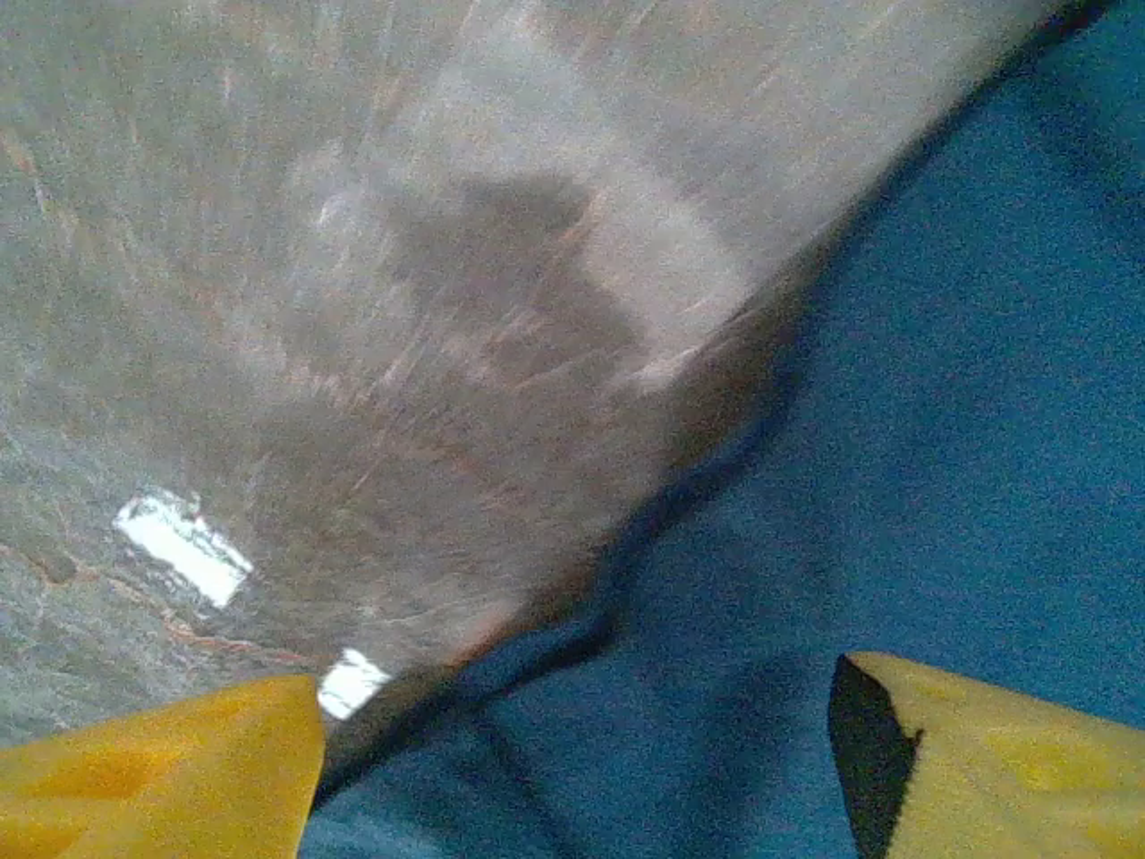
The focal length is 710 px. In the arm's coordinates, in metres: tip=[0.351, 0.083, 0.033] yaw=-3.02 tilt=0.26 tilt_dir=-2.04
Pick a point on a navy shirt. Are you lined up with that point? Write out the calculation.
Navy shirt: at (895, 446)
Spot straight below the gripper: (552, 603)
Offset right in the image ≈ 0.055 m
Offset up in the image ≈ 0.025 m
Image right, in the arm's axes = (cos(yaw), sin(yaw)) = (cos(-3.02), sin(-3.02)) = (-0.993, -0.121)
Image up, in the arm's axes = (-sin(yaw), cos(yaw)) = (0.121, -0.993)
Move = offset right × image right + offset up × image up = 0.055 × (-0.993, -0.121) + 0.025 × (0.121, -0.993) = (-0.052, -0.031) m
New position = tip + move = (0.351, 0.083) + (-0.052, -0.031) = (0.299, 0.052) m
Length of the move = √((-0.052)² + (-0.031)²) = 0.061 m
Lined up (within 0.02 m)? 0.061 ≥ 0.02, so no
